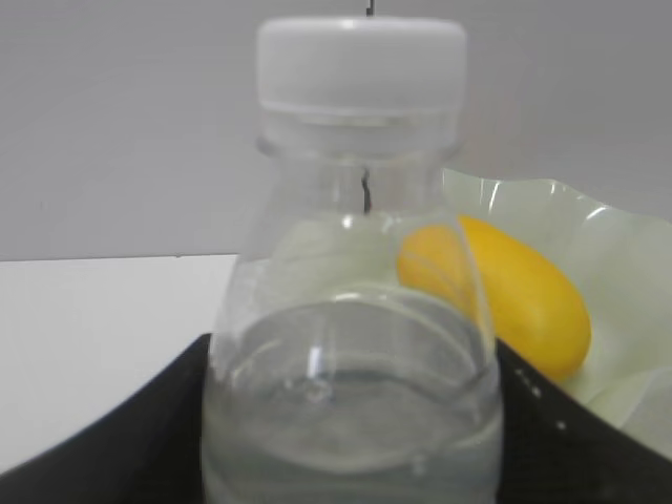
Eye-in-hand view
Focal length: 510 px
### Camera distance of the spot at pixel column 373, row 106 in centimetres? No need to be exact. Tell me briefly.
The spot at pixel column 373, row 106 sits 32cm from the camera.

### For this image, determine the depth of the spot at pixel column 148, row 99. [centimetres] No need to be exact. Tell me briefly.
The spot at pixel column 148, row 99 lies at roughly 31cm from the camera.

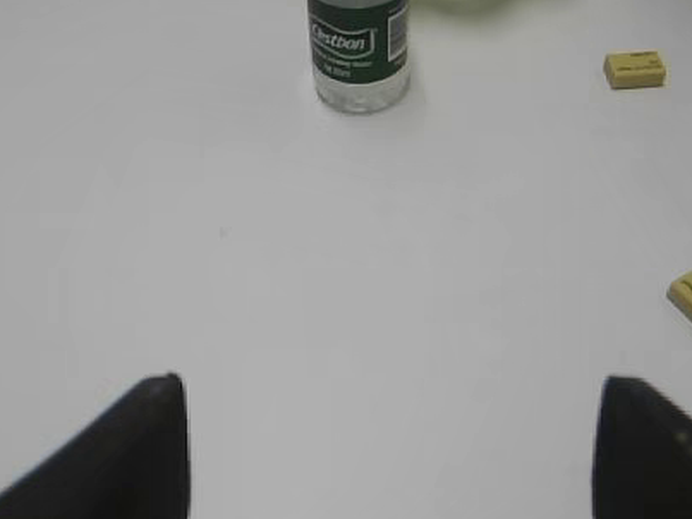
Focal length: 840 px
### Camera distance of the spot at pixel column 536, row 495 in centimetres? No need to be exact. Tell me briefly.
The spot at pixel column 536, row 495 sits 36cm from the camera.

### For this image, determine the depth of the spot at pixel column 143, row 76. [centimetres] No need to be exact. Tell me briefly.
The spot at pixel column 143, row 76 lies at roughly 53cm from the camera.

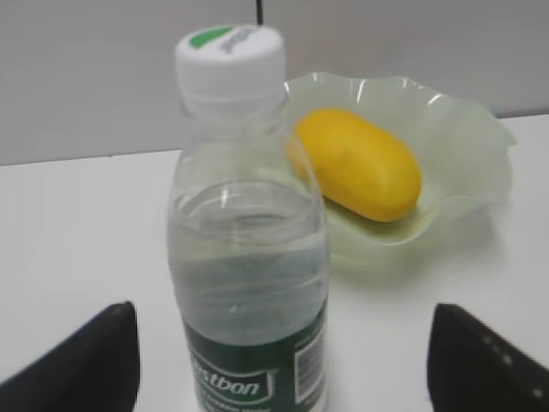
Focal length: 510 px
### Camera distance of the spot at pixel column 276, row 215 in centimetres? No need to be exact. Tell me briefly.
The spot at pixel column 276, row 215 sits 16cm from the camera.

### For this image, determine the depth of the spot at pixel column 256, row 111. [centimetres] No need to be exact. Tell me briefly.
The spot at pixel column 256, row 111 lies at roughly 14cm from the camera.

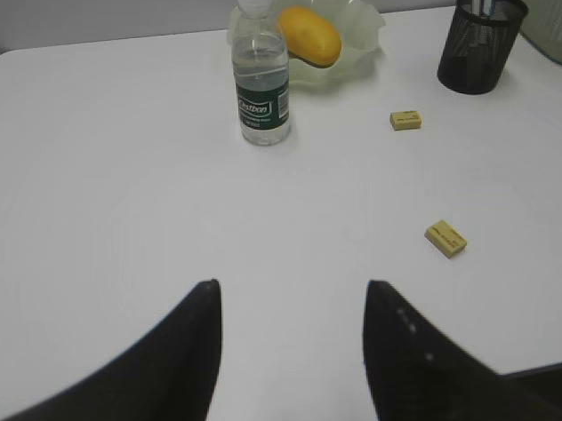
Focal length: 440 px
### Camera distance of the spot at pixel column 532, row 404 in centimetres? No need to be exact. Tell me briefly.
The spot at pixel column 532, row 404 sits 7cm from the camera.

### For this image, determine the depth of the spot at pixel column 425, row 152. [centimetres] No need to be exact. Tell me briefly.
The spot at pixel column 425, row 152 lies at roughly 50cm from the camera.

